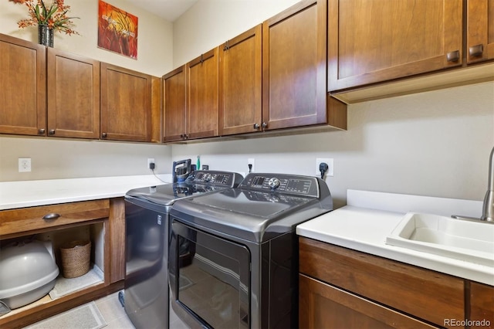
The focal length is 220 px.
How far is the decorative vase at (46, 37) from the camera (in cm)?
186.0
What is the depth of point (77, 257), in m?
1.90
